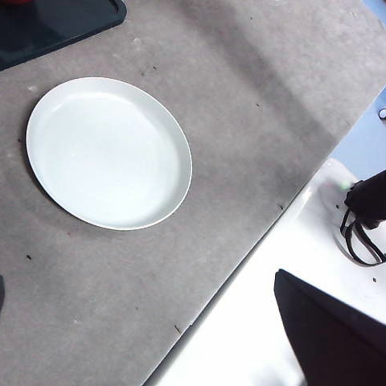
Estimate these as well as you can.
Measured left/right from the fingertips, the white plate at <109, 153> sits 3.6 centimeters left.
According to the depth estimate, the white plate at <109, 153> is 41.0 centimeters from the camera.
